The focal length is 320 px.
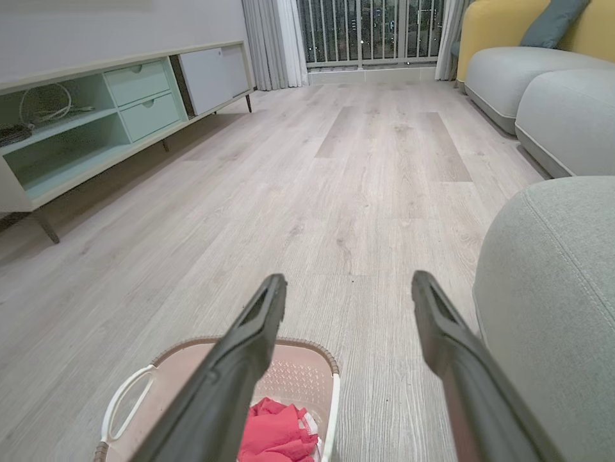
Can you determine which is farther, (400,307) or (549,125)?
(549,125)

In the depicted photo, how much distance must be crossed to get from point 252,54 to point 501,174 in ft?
10.211

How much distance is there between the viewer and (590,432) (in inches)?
9.43

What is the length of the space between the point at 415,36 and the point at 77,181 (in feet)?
12.419

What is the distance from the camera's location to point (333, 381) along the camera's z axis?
0.444m

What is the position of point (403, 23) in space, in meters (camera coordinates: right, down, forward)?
(1.108, -2.412, 3.548)

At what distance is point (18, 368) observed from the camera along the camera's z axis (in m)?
0.770

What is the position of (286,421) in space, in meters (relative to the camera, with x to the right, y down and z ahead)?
(-0.032, 0.295, 0.497)

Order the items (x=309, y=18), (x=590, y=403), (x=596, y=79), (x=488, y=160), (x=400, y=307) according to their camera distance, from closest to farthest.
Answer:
(x=590, y=403)
(x=400, y=307)
(x=596, y=79)
(x=488, y=160)
(x=309, y=18)

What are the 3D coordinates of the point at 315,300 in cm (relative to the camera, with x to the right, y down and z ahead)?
(2.2, 17.6, 80.8)

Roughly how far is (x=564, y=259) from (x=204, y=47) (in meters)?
2.236

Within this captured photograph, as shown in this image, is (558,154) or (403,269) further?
(558,154)

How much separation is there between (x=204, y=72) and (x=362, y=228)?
1.567 metres

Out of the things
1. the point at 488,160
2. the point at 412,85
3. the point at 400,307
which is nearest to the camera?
the point at 400,307

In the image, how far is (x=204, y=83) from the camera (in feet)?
6.575

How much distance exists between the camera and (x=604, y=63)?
132.9cm

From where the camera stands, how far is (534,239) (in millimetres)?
380

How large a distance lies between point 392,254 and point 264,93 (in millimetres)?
3159

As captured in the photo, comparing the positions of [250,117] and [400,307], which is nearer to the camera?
[400,307]

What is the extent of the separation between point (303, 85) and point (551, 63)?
2.770 meters

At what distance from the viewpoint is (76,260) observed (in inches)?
44.38

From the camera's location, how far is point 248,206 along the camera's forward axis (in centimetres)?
130.7

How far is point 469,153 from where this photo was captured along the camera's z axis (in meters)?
1.499
